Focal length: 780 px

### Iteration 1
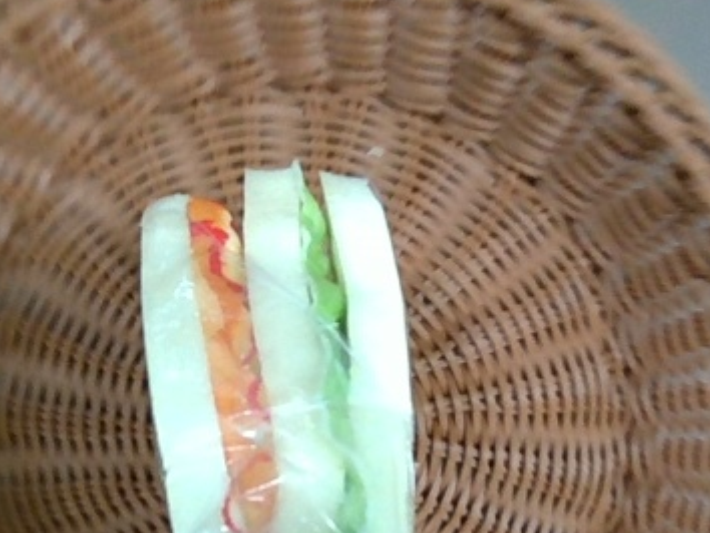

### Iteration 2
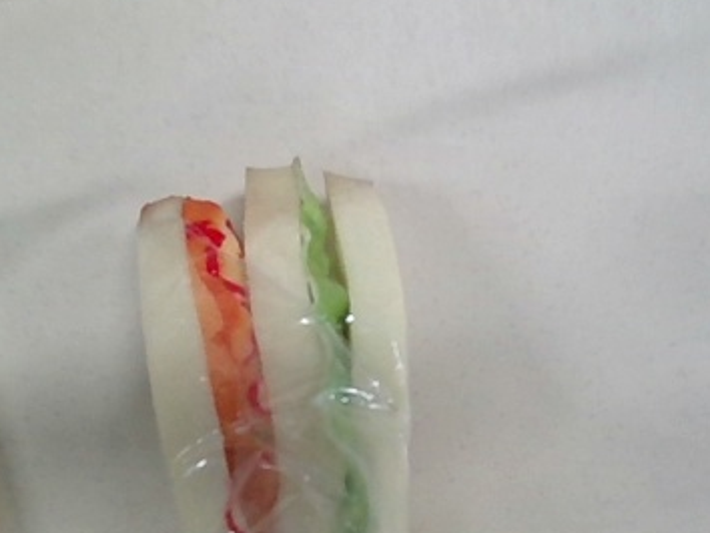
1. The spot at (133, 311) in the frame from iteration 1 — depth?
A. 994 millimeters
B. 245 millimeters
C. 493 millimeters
B.
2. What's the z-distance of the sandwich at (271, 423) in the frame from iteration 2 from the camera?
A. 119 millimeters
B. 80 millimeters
A.
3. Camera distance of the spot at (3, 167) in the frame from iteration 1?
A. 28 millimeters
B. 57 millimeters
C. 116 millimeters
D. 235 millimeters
D.
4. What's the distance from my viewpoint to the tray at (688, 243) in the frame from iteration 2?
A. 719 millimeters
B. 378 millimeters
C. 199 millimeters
C.
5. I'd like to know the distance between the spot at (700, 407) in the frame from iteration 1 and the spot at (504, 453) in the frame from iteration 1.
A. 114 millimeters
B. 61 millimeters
B.
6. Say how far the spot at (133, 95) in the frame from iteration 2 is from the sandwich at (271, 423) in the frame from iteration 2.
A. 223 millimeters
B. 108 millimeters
B.
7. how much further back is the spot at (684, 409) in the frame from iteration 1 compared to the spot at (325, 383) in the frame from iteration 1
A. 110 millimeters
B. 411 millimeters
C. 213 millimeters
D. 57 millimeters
A.
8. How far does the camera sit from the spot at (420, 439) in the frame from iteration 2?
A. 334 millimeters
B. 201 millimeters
B.
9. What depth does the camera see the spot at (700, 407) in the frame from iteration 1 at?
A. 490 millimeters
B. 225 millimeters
B.
